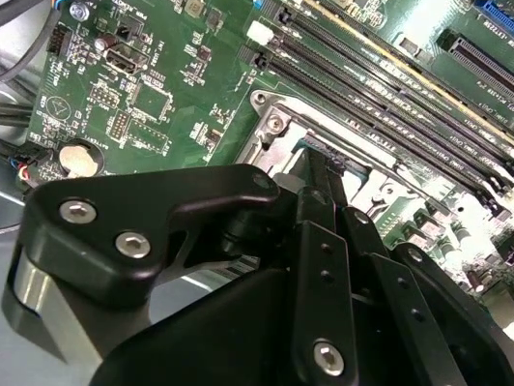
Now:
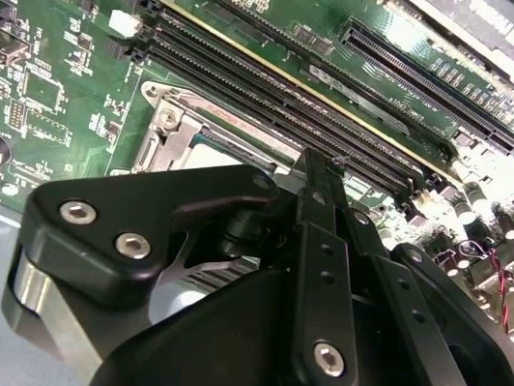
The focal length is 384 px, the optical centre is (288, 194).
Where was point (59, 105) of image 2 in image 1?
[164, 115]
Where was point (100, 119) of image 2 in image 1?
[203, 127]
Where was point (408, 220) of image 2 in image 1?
[495, 215]
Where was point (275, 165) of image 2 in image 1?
[369, 169]
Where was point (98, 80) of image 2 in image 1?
[208, 90]
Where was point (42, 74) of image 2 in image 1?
[155, 85]
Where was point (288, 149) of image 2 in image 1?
[379, 152]
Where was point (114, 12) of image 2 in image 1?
[254, 22]
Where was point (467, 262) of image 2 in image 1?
out of view
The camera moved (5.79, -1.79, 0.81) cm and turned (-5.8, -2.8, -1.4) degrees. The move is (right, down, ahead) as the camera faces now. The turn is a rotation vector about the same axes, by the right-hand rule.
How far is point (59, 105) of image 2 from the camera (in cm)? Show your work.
Match in image 1: (164, 115)
Lens distortion: small
Without the rotation = (164, 115) rotated by (5.8, 2.8, 1.4) degrees = (184, 72)
Disparity in x = 184 - 59 = 125 px
Pixels from centre = 184 - 288 = -104 px
Depth = (focal length × move right - pixels from centre × move ahead) / disparity = (384 × 5.79 - (-104) × 0.81) / 125 = (2223.36 - (-84.24)) / 125 = 2307.6 / 125 = 18.5 cm
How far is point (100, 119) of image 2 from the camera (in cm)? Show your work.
Match in image 1: (203, 127)
Lens distortion: small
Without the rotation = (203, 127) rotated by (5.8, 2.8, 1.4) degrees = (223, 85)
Disparity in x = 223 - 100 = 123 px
Pixels from centre = 223 - 288 = -65 px
Depth = (focal length × move right - pixels from centre × move ahead) / disparity = (384 × 5.79 - (-65) × 0.81) / 123 = (2223.36 - (-52.65)) / 123 = 2276.01 / 123 = 18.5 cm
